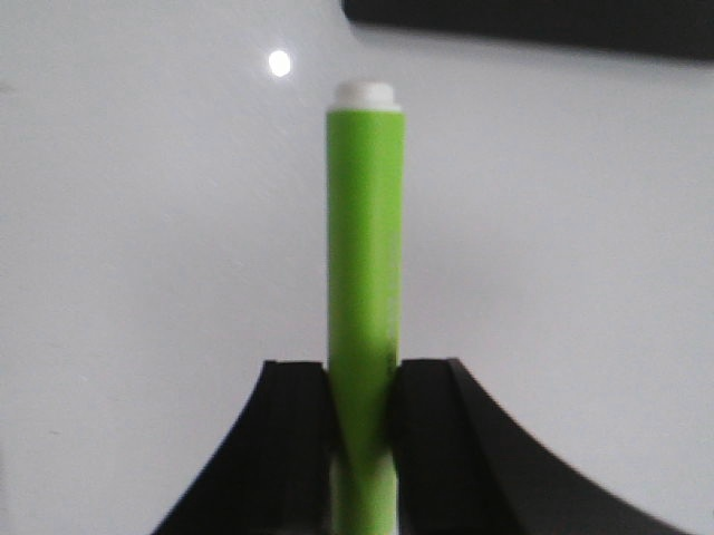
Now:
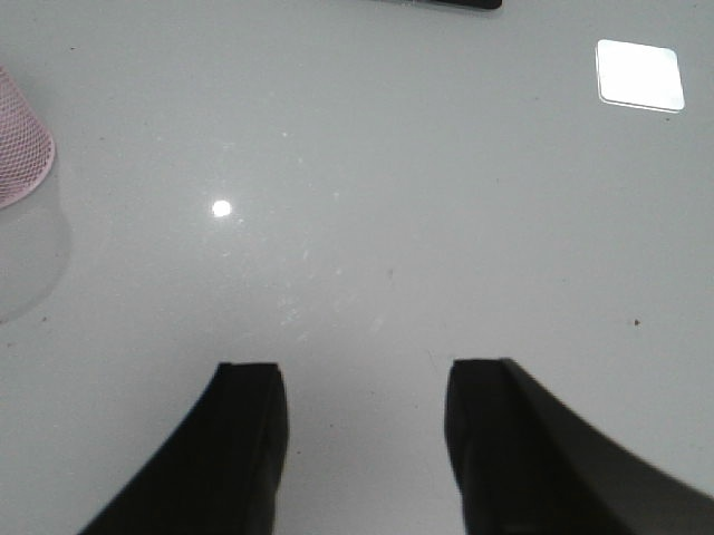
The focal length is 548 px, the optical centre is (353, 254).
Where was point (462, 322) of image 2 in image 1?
out of view
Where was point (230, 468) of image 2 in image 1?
on the gripper
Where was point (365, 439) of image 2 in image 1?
out of view
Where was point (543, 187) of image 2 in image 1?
out of view
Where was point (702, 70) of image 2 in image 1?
out of view
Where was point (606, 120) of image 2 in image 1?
out of view
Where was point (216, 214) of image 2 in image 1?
out of view
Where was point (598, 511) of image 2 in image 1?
on the gripper
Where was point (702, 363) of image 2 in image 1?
out of view
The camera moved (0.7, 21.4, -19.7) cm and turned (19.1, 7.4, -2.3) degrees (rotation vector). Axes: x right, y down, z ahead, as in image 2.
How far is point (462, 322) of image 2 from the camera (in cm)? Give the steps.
In image 1: out of view, so can't triangulate
Estimated depth ≈ 32.5 cm
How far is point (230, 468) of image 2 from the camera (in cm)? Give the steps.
In image 1: it moves with the camera, so can't triangulate
Estimated depth ≈ 8.1 cm
